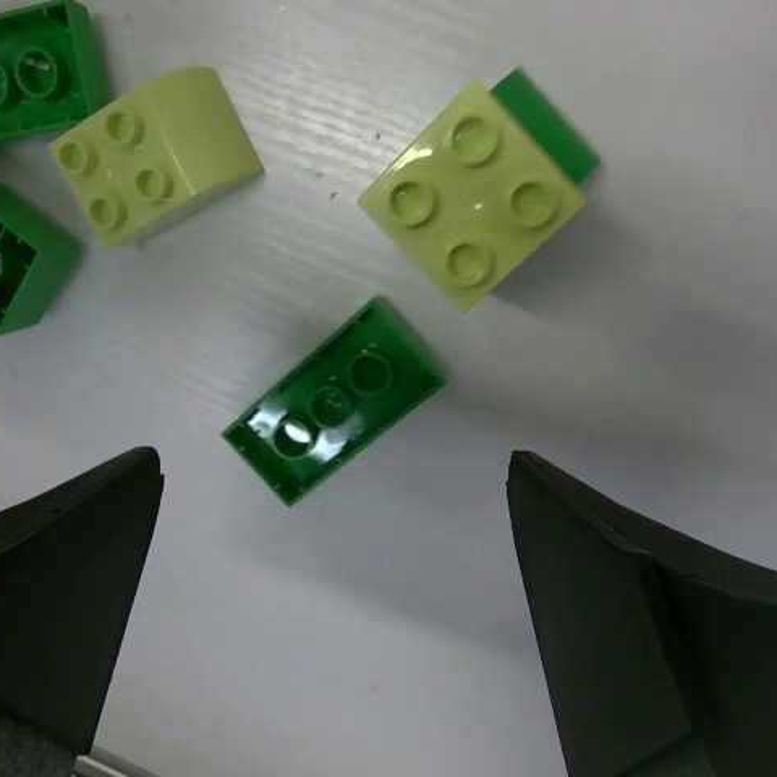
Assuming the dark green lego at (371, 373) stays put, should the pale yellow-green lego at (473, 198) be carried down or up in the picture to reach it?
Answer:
down
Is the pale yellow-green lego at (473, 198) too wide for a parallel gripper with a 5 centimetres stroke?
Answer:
no
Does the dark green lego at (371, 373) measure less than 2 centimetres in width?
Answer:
no
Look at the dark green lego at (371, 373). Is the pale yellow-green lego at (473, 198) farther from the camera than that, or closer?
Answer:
closer
